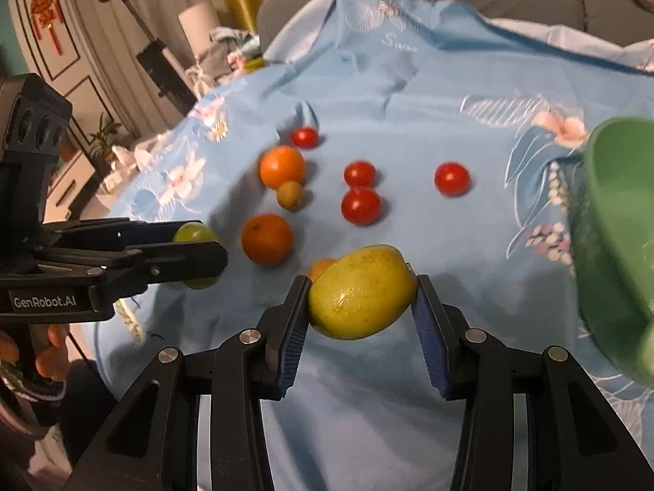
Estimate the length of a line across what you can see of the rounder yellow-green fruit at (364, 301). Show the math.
Actual size ~ 3.2 cm
Opposite edges: (348, 254), (375, 334)
Size in pixels = sqrt((375 - 348)**2 + (334 - 254)**2) = 84 px
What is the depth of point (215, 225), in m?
0.230
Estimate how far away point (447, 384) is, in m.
0.063
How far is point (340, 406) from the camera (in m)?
0.130
